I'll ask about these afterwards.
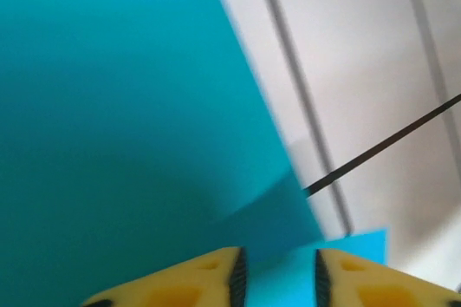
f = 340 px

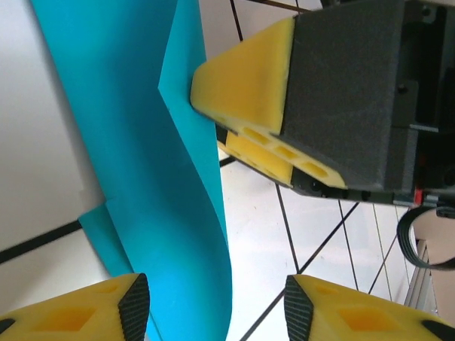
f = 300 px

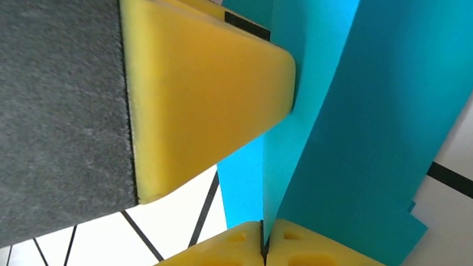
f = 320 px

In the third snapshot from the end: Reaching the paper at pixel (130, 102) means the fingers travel 4.5 centimeters to the left, 3.7 centimeters up and 2.7 centimeters forward.
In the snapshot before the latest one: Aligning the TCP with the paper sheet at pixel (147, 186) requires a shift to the left.
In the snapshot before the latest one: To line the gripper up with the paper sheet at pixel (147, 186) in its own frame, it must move 1.4 centimeters up.
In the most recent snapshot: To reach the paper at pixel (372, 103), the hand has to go right.
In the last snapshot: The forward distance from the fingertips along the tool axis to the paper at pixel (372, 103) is 1.5 centimeters.
